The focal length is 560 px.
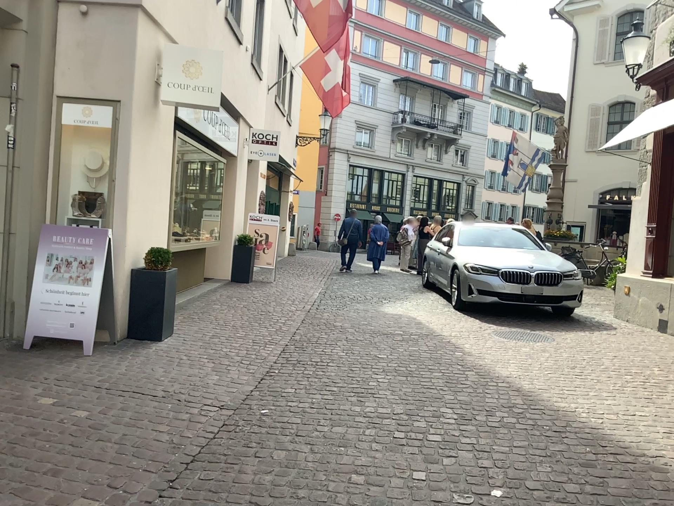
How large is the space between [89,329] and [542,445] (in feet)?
12.2

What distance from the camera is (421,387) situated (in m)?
4.58

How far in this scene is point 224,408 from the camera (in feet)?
12.9

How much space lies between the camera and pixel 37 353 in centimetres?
489

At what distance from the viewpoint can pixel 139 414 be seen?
3699mm

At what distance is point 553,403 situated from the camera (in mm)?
4207

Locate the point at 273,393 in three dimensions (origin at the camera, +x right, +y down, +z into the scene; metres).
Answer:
(-0.45, 1.08, 4.34)

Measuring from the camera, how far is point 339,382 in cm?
467

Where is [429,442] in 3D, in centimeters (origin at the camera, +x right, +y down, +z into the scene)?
(60, 116, 344)

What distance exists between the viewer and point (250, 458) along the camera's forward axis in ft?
10.4

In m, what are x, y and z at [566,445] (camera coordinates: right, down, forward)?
(1.43, 1.17, 3.41)

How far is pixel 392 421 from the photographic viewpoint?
3.79 m

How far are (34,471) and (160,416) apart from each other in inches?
37.1

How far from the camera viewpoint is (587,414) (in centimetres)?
399
